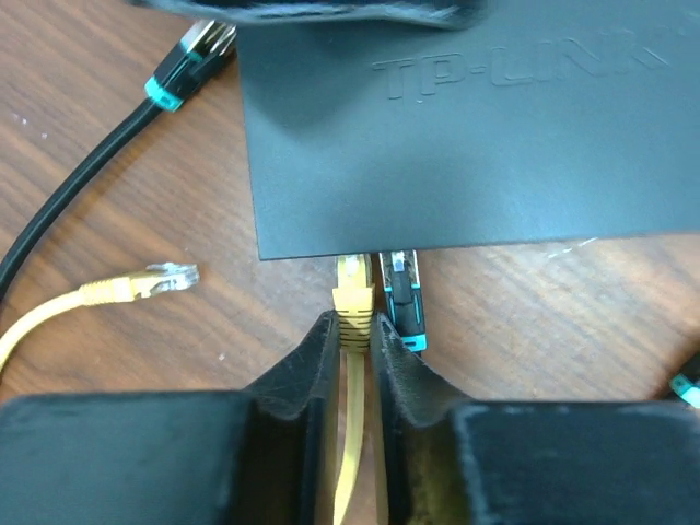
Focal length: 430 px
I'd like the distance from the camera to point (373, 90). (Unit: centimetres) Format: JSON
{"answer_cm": 12.0}
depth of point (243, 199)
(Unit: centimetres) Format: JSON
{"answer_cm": 16.1}
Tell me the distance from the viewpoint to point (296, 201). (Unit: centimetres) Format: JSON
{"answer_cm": 12.7}
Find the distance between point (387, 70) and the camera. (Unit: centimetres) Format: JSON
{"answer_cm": 11.9}
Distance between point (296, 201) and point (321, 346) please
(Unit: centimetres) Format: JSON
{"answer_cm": 4.3}
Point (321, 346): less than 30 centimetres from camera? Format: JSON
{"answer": true}
